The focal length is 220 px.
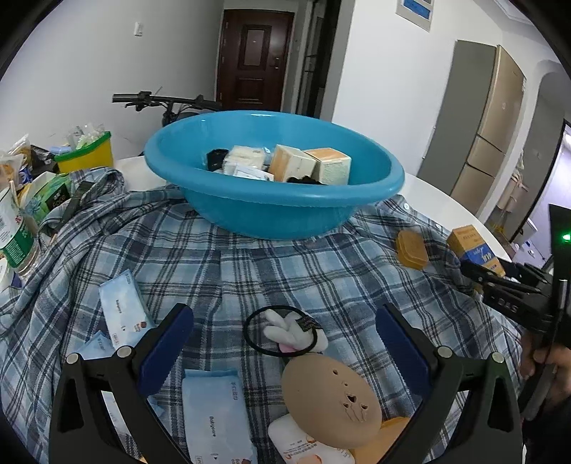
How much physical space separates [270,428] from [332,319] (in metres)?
0.112

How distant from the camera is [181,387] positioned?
0.409ft

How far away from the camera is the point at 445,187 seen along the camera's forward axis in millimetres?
1388

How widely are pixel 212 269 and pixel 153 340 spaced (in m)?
0.150

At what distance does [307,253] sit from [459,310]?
0.689 ft

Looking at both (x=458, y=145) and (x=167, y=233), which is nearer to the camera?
(x=167, y=233)

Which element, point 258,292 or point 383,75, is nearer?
point 258,292

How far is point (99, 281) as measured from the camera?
0.560 ft

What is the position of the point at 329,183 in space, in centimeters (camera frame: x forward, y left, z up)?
(33.2, -7.0, 9.0)

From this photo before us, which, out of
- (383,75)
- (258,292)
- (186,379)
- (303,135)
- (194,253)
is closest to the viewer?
(186,379)

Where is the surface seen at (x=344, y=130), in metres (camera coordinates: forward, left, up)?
(0.361, -0.111, 0.207)

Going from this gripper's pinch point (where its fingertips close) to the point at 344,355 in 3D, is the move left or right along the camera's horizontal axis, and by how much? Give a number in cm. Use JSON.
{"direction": "right", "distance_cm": 5.0}

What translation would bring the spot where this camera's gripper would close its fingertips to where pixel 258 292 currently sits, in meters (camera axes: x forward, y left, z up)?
(0.072, 0.025, -0.014)

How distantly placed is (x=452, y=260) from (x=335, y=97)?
144.3 cm

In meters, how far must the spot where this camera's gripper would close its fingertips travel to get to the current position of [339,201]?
0.081

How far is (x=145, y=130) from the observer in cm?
107.0

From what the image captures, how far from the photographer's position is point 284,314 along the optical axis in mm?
184

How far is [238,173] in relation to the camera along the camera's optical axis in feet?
0.877

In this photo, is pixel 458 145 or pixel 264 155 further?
pixel 458 145

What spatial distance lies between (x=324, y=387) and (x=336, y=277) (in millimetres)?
127

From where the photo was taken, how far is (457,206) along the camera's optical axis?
446mm

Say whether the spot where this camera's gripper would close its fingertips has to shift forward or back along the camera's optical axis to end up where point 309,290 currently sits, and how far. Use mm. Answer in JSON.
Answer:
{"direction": "forward", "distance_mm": 83}

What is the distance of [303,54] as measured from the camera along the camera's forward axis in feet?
7.169

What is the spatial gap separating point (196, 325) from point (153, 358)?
11.2 cm

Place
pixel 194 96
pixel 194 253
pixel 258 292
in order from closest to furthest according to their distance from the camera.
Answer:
pixel 258 292
pixel 194 253
pixel 194 96

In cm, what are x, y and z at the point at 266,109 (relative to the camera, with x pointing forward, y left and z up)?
(354.1, 34.8, 245.6)

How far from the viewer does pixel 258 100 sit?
3393 mm
